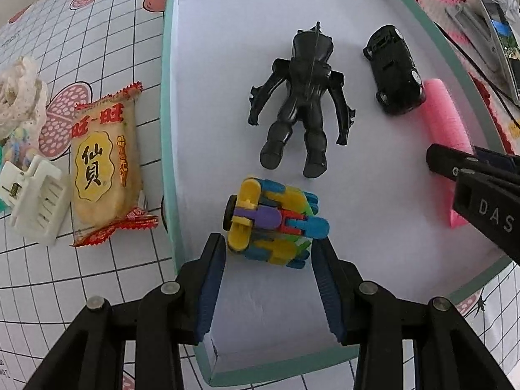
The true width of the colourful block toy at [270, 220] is 1.8 inches.
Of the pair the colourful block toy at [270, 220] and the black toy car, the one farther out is the black toy car.
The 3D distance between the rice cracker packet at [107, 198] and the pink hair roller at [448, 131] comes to 8.2 inches.
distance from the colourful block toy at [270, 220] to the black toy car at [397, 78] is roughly 5.0 inches
